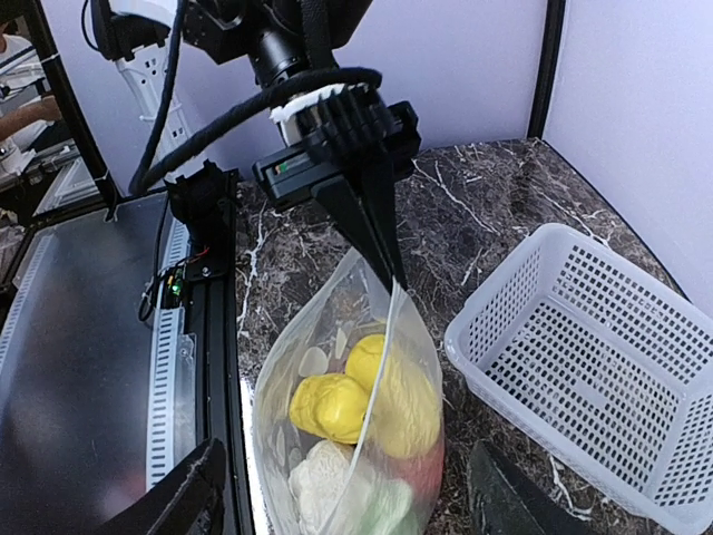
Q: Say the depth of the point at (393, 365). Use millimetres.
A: 198 mm
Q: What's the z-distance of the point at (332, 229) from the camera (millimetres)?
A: 625 mm
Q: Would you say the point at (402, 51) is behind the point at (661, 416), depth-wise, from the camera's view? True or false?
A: True
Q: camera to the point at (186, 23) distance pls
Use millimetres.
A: 226 mm
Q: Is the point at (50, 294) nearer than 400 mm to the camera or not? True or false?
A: False
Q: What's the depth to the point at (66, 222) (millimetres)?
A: 720 mm
